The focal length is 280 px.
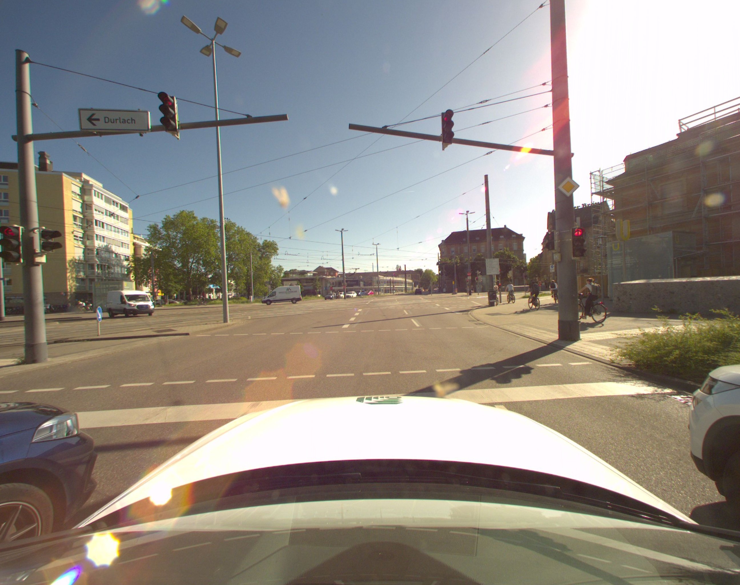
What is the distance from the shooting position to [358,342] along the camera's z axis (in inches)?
332

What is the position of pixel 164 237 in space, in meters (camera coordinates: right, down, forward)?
(-45.10, -11.25, 59.40)

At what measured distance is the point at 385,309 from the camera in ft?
71.5

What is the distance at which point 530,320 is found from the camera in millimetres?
12278

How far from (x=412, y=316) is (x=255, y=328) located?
28.0 ft

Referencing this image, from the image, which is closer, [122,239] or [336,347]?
[336,347]

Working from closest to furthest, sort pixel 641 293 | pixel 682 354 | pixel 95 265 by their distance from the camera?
pixel 682 354 < pixel 641 293 < pixel 95 265

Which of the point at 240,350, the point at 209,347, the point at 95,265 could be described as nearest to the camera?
the point at 240,350

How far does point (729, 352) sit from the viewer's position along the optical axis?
13.2 feet

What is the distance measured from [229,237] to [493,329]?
67926mm

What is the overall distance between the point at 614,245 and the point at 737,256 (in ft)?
29.9

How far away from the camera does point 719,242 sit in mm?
20214

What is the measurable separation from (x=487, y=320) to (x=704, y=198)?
22.9 meters

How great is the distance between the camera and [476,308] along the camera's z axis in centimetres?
2078

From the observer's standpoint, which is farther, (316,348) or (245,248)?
(245,248)

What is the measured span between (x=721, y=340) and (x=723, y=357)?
11.1 inches

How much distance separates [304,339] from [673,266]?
21.9m

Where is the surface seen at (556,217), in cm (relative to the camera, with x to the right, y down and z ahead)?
(530, -212, 809)

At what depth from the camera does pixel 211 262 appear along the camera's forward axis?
59.7m

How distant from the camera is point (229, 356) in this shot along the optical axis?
271 inches

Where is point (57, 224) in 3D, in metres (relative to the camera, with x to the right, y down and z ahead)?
(-52.41, -10.78, 45.73)

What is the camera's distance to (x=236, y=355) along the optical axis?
706 centimetres

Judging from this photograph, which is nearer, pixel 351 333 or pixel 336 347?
pixel 336 347
